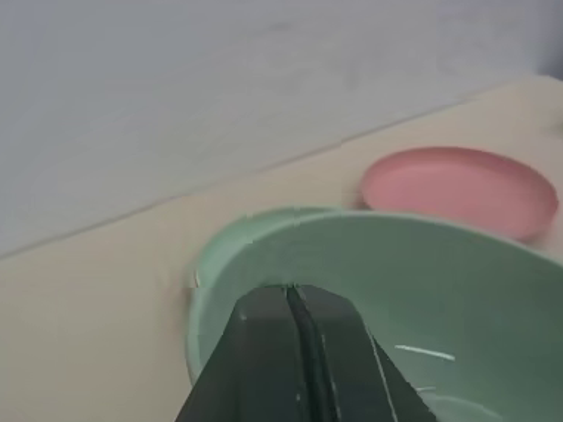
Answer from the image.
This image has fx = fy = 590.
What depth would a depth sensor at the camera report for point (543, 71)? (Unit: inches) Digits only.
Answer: 36.7
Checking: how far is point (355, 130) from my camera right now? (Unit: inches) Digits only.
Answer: 31.2
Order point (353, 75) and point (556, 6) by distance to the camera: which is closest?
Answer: point (353, 75)
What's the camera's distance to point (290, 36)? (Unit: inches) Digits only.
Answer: 26.8
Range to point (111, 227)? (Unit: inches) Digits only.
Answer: 25.1
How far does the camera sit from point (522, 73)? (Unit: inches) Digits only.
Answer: 35.9
